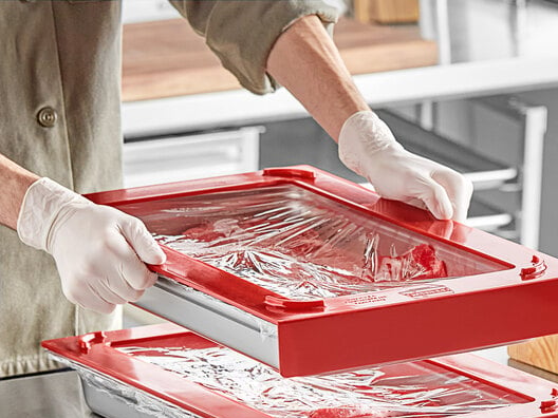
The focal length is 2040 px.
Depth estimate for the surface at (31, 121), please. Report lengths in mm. about 2749 mm
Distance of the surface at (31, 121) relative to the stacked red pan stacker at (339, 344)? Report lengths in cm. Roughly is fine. about 96 cm
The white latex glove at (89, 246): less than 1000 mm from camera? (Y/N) N
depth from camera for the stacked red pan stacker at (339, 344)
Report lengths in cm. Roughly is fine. about 193 cm
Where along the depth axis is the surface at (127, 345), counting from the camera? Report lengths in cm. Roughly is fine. about 233 cm
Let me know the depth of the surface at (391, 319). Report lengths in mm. about 1940 mm
